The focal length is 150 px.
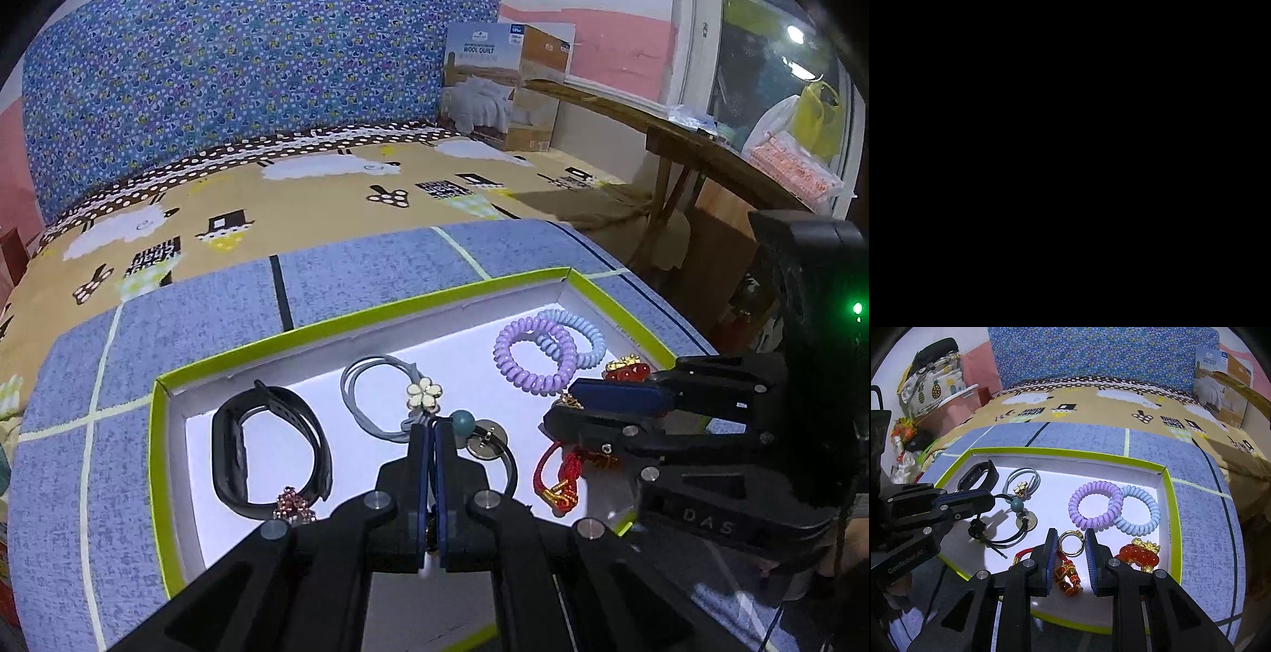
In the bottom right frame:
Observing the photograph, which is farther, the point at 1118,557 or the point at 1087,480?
the point at 1087,480

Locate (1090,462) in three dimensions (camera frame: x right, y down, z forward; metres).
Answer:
(0.022, -0.035, 0.165)

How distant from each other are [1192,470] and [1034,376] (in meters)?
1.346

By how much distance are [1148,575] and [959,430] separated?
0.813 meters

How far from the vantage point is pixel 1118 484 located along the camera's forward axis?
0.540 ft

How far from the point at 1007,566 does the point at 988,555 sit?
0.025 m

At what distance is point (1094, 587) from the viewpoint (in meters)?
0.068

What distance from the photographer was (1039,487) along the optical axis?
174mm

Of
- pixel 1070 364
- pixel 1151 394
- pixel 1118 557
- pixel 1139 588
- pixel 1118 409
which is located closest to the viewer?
pixel 1139 588

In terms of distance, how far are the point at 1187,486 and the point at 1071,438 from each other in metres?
0.186

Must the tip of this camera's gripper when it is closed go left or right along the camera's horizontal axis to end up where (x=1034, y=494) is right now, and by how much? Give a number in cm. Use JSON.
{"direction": "left", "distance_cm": 4.1}

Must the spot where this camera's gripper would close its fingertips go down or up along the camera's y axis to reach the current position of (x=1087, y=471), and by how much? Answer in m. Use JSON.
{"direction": "up", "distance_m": 0.063}

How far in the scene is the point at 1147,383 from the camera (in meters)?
0.825

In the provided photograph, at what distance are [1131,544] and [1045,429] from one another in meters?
0.247

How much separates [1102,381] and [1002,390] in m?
0.881

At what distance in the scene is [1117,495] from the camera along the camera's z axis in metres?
0.141

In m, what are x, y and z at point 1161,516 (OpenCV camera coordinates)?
(0.088, 0.021, 0.129)

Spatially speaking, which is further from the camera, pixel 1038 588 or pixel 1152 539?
pixel 1152 539

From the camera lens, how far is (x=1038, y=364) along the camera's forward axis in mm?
901

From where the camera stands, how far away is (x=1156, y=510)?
0.133 metres

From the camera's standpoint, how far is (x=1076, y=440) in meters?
0.231

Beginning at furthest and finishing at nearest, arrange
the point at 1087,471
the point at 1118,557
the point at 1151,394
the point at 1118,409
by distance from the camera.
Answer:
1. the point at 1151,394
2. the point at 1118,409
3. the point at 1087,471
4. the point at 1118,557

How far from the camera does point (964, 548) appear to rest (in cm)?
13.0

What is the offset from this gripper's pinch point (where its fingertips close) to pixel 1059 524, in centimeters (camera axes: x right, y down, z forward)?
(-1.1, -0.8, 1.3)

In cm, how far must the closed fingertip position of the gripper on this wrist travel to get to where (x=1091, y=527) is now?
1.9

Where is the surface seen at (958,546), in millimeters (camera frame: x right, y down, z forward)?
(-124, 58, 131)

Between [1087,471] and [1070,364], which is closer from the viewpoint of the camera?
[1087,471]
